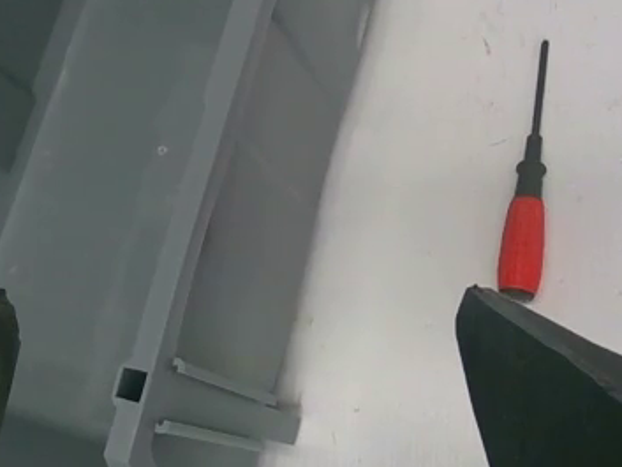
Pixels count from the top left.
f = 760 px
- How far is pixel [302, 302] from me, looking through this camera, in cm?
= 47.1
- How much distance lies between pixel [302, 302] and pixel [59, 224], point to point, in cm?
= 20.5
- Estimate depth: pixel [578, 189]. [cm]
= 44.0
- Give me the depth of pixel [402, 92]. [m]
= 0.495
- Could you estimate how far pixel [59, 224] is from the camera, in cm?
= 55.0
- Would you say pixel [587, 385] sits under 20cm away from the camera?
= Yes
